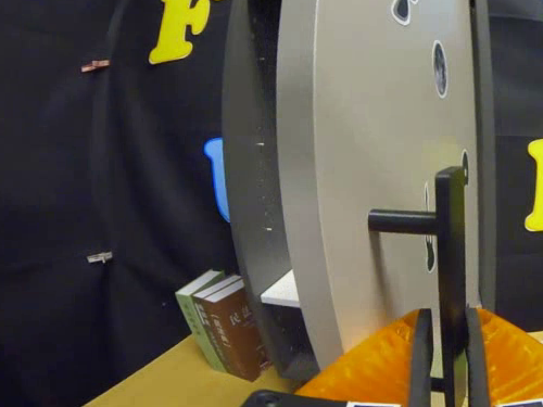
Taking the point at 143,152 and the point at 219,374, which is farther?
the point at 143,152

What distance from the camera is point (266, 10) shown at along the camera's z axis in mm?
499

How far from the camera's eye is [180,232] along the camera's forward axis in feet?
3.329

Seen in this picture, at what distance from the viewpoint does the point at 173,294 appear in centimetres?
107.6

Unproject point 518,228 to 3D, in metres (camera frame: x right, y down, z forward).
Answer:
(0.631, 0.094, 0.767)

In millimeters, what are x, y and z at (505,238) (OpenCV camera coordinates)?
(601, 124, 789)

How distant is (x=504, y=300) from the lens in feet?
2.748

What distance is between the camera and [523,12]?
0.612 meters

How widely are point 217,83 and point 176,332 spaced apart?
2.832ft

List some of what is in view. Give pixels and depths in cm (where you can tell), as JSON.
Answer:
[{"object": "worktop", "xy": [177, 404]}, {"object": "cabinet door", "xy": [363, 112]}, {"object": "door handle", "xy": [451, 265]}, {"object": "light shelf", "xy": [283, 290], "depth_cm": 55.8}]

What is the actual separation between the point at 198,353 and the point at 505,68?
3.880ft

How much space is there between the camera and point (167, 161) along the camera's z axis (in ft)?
3.234

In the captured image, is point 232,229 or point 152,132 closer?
point 232,229

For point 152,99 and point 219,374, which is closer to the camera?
point 219,374

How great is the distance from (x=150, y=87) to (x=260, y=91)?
586 millimetres

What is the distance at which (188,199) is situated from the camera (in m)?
0.984

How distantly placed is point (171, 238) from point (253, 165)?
1.926 ft

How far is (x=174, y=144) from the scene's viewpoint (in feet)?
3.162
